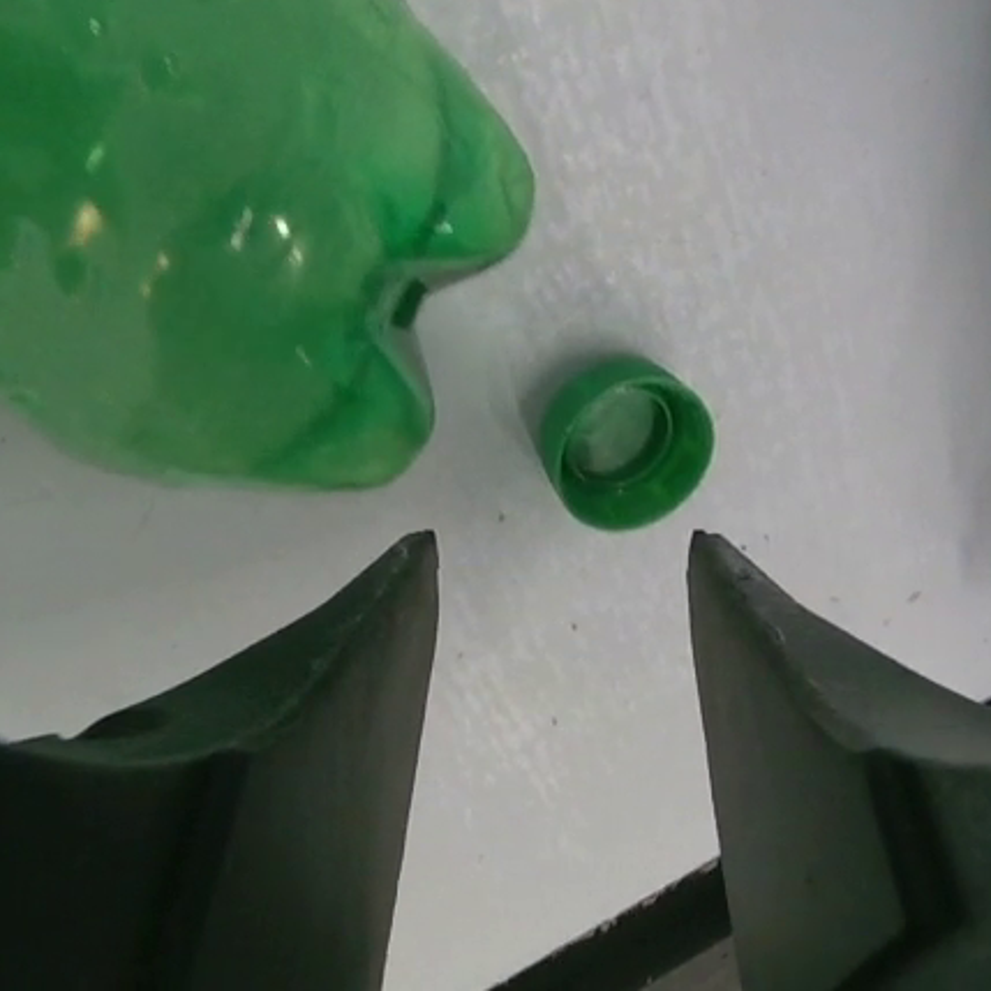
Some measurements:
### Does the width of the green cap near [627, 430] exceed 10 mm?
yes

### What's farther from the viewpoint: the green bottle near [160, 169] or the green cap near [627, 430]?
the green cap

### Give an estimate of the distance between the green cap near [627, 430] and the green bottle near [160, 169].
10.7 cm

